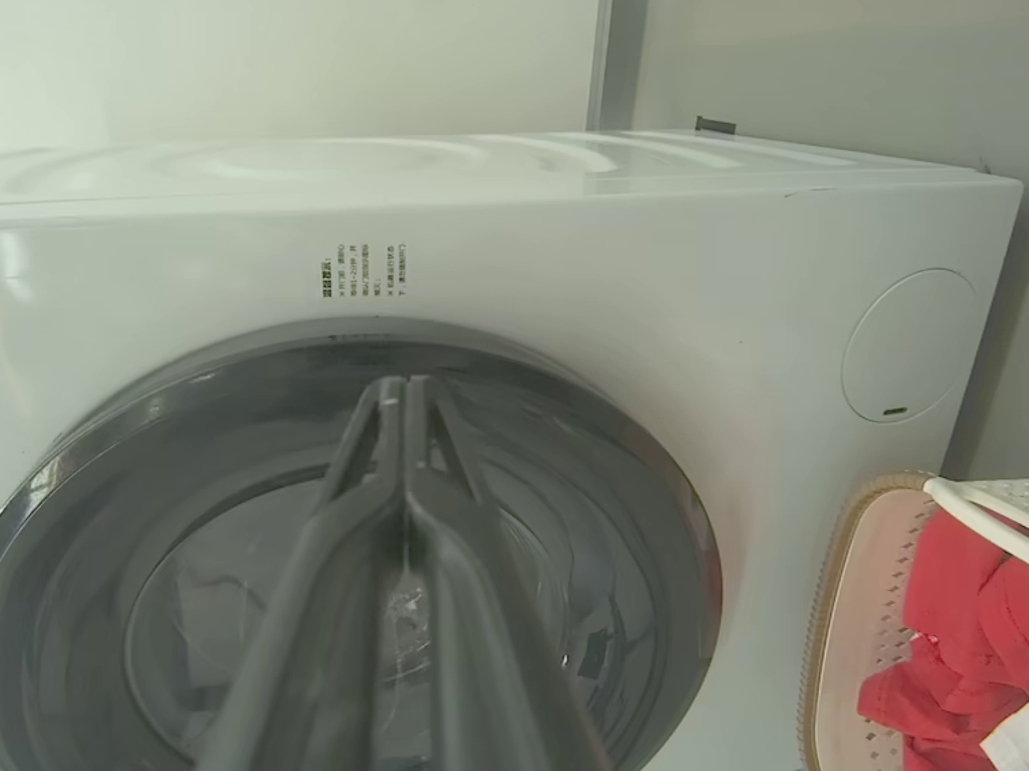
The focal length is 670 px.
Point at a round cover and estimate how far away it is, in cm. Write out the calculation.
Location: (911, 346)
Endpoints: (886, 422), (938, 268)
Size in pixels = √((938 - 886)² + (422 - 268)²) = 163 px
Actual size ≈ 10.9 cm
Distance = focal length × actual size / size in pixels = 670 × 10.9 / 163 = 44.8 cm
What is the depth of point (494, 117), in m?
0.94
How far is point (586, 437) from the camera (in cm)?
40.5
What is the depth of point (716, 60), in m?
0.80
